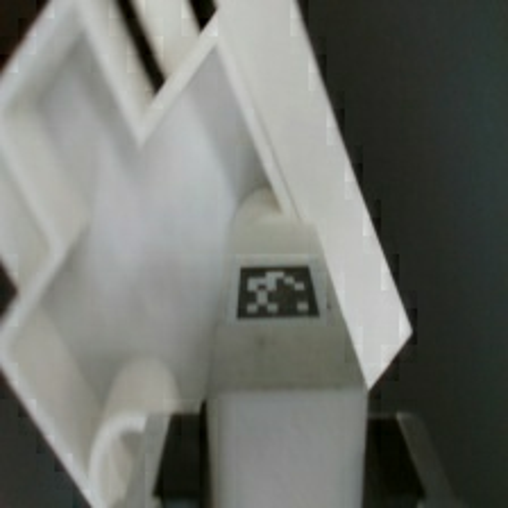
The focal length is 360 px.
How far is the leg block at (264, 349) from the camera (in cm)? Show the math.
Physical span ≈ 2.8 cm
Opposite edges: (216, 349), (352, 349)
Span in the image = 352 - 216 = 136 px
Depth = focal length * physical span / span in the image = 360 * 2.8 / 136 = 7.4 cm
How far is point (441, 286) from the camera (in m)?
0.17
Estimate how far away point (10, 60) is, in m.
0.14
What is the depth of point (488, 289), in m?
0.17
